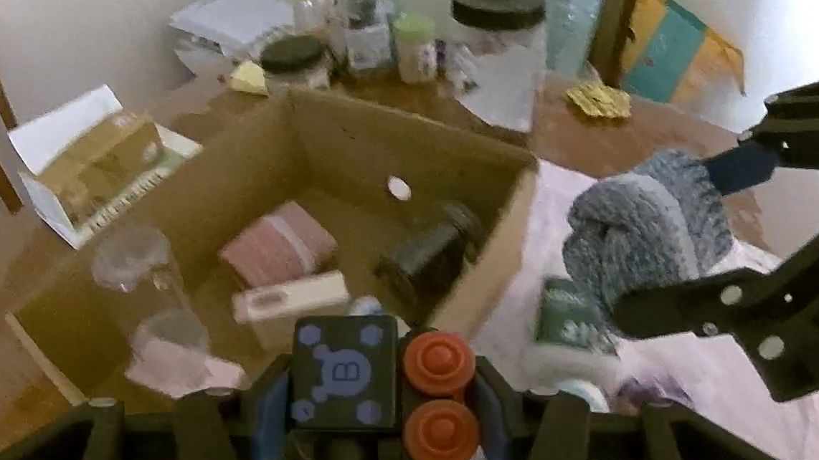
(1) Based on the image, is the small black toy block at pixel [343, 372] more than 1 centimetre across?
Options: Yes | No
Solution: Yes
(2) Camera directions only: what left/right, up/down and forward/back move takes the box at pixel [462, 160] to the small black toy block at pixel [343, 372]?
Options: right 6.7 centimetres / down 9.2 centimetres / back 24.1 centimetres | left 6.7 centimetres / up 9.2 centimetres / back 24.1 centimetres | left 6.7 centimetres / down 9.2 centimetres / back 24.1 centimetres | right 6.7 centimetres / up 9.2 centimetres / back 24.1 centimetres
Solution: left 6.7 centimetres / down 9.2 centimetres / back 24.1 centimetres
